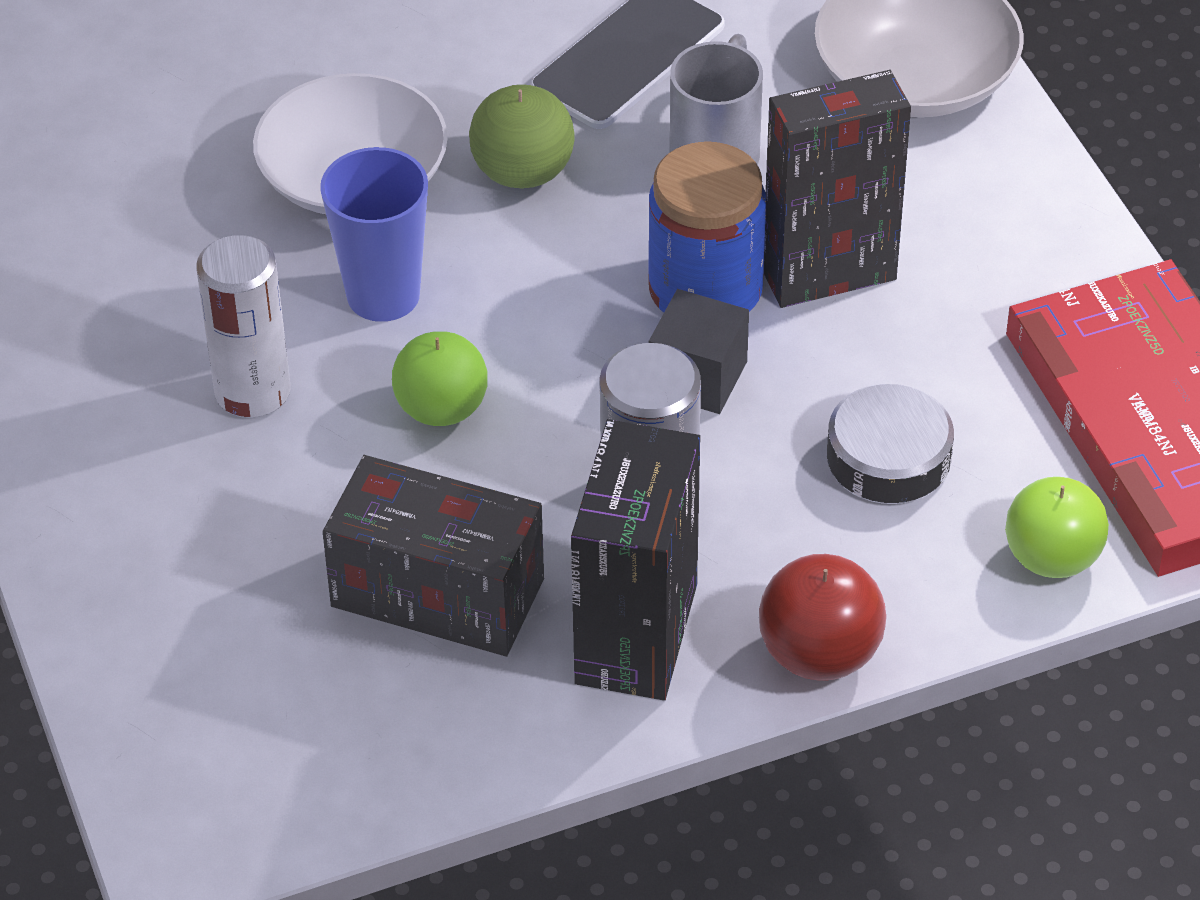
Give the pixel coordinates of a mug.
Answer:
[717,96]

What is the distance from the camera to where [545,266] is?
2.414 meters

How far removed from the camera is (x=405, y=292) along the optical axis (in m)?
2.362

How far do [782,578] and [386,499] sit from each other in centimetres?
26.1

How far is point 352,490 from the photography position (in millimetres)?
2173

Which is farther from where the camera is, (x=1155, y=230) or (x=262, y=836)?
(x=1155, y=230)

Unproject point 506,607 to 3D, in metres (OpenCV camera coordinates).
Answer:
(-0.060, 0.101, 2.147)

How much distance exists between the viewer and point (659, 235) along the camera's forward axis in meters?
2.322

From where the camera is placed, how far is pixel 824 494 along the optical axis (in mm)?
2272

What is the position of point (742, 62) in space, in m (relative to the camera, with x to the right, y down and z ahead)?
(0.104, -0.284, 2.450)

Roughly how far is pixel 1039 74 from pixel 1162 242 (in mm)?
265

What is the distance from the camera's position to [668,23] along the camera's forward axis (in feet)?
8.433

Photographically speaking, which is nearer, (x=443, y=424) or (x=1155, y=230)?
(x=443, y=424)

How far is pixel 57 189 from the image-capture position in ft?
8.103

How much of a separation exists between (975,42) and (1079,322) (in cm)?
31.4

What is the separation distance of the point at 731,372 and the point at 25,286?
1.691 feet

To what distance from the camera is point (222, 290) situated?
222.1 centimetres

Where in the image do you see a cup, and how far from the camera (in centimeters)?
[377, 229], 229.5 centimeters
